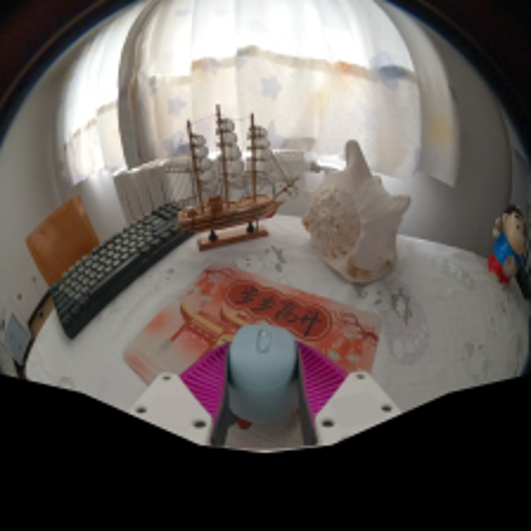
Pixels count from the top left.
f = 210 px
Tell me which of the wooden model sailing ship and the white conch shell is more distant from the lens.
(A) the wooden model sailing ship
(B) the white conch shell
(A) the wooden model sailing ship

